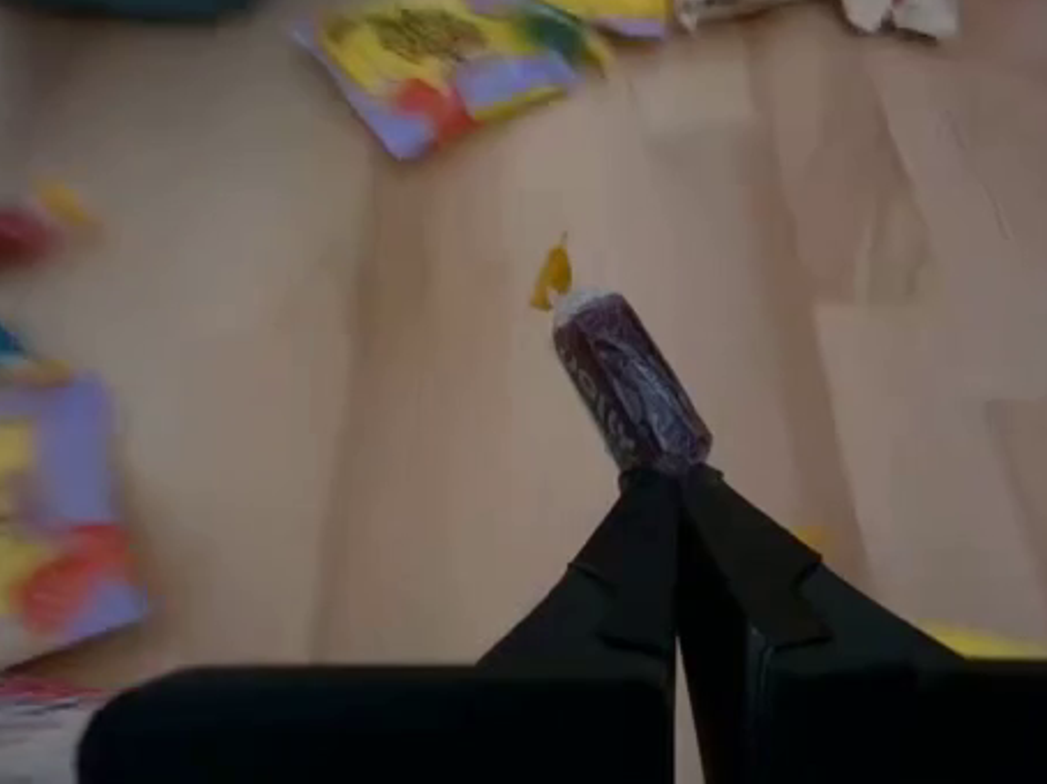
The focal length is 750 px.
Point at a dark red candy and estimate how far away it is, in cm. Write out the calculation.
Pixel: (623, 379)
Edges: (589, 407), (664, 363)
Size in pixels = sqrt((664 - 589)^2 + (407 - 363)^2) = 87 px
Physical size: about 1.3 cm
Distance from the camera = focal length * physical size / size in pixels = 750 * 1.3 / 87 = 11.2 cm
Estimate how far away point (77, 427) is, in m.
0.191
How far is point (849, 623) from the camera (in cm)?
6.2
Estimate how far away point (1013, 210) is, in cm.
26.0
